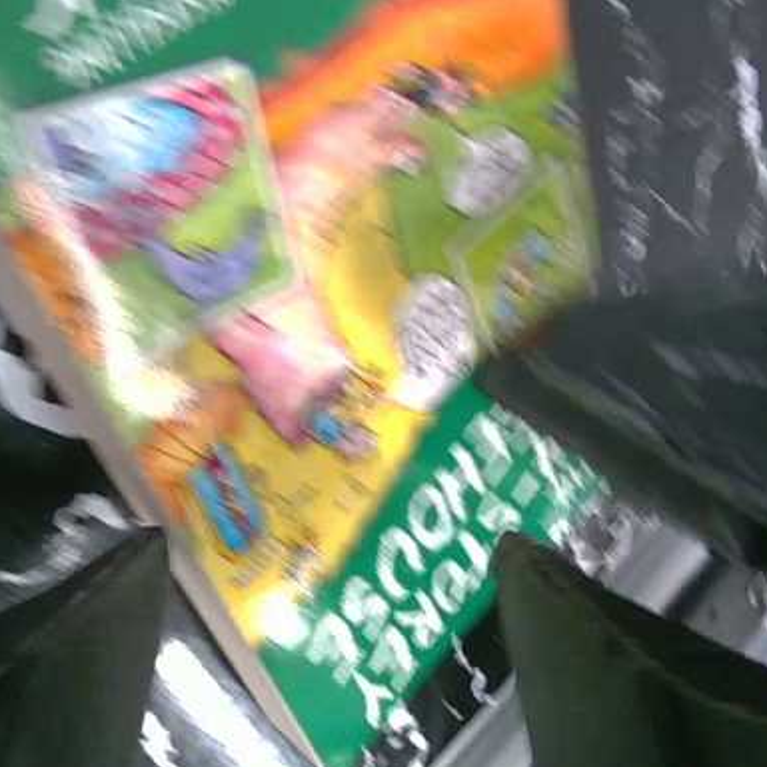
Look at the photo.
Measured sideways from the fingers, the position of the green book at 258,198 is 0.013m left.
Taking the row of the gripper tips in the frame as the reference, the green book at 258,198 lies above it.
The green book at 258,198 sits 0.124m from the camera.
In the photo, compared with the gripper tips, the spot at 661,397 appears higher.
